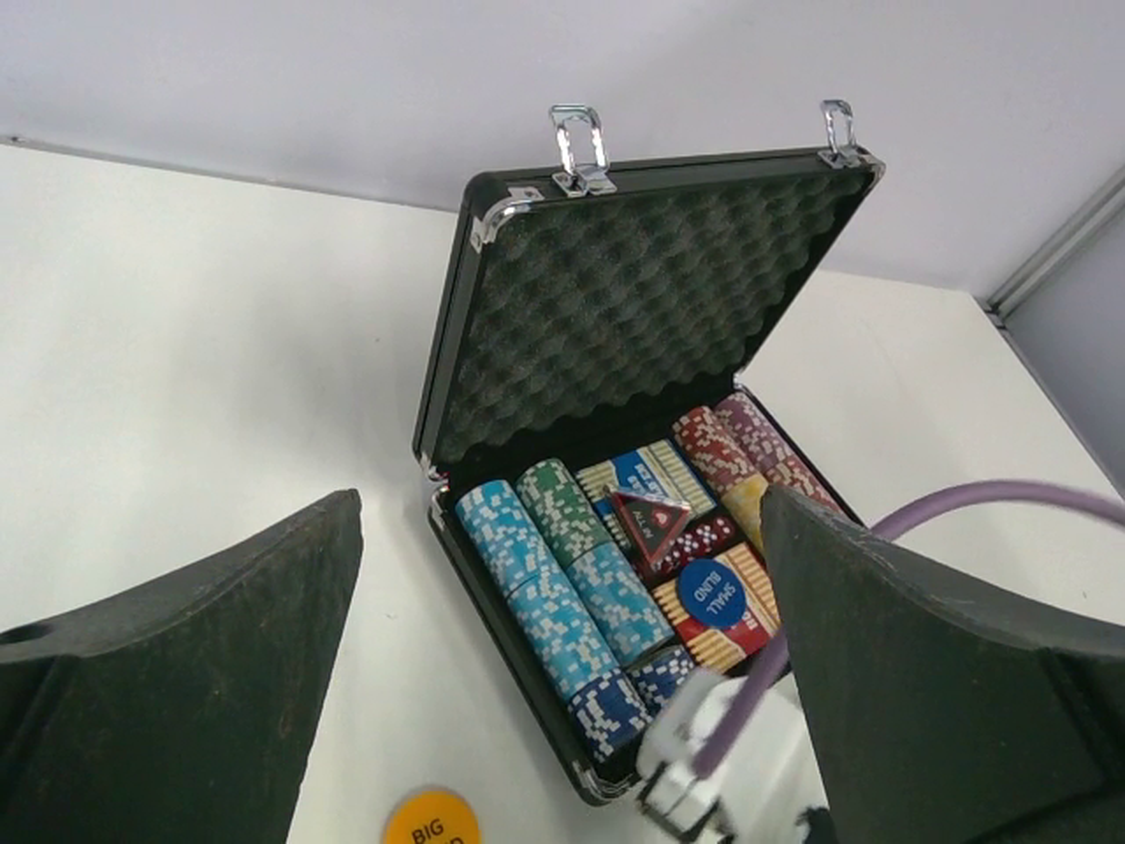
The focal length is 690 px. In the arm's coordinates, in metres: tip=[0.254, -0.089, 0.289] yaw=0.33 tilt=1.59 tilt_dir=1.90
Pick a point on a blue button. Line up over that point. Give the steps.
Blue button: pixel (712, 596)
Spot straight below the gripper: (409, 799)
Offset right in the image ≈ 0.175 m
Offset up in the image ≈ 0.122 m
Image right, in the arm's axes = (cos(yaw), sin(yaw)) = (cos(0.33), sin(0.33)) = (0.946, 0.324)
Image up, in the arm's axes = (-sin(yaw), cos(yaw)) = (-0.324, 0.946)
Move = offset right · image right + offset up · image up = 0.175 · (0.946, 0.324) + 0.122 · (-0.324, 0.946) = (0.126, 0.172) m
Goal = tip + move = (0.254, -0.089) + (0.126, 0.172) = (0.380, 0.083) m
Distance to move = √(0.126² + 0.172²) = 0.213 m
Lined up already (within 0.02 m)? 0.213 ≥ 0.02, so no
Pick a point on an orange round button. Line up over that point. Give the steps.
Orange round button: pixel (435, 816)
Spot straight below the gripper: (409, 799)
Offset right in the image ≈ 0.014 m
Offset up in the image ≈ -0.007 m
Image right, in the arm's axes = (cos(yaw), sin(yaw)) = (cos(0.33), sin(0.33)) = (0.946, 0.324)
Image up, in the arm's axes = (-sin(yaw), cos(yaw)) = (-0.324, 0.946)
Move = offset right · image right + offset up · image up = 0.014 · (0.946, 0.324) + (-0.007) · (-0.324, 0.946) = (0.016, -0.002) m
Goal = tip + move = (0.254, -0.089) + (0.016, -0.002) = (0.270, -0.091) m
Distance to move = √(0.016² + (-0.002)²) = 0.016 m
Lined up already (within 0.02 m)? 0.016 < 0.02, so yes
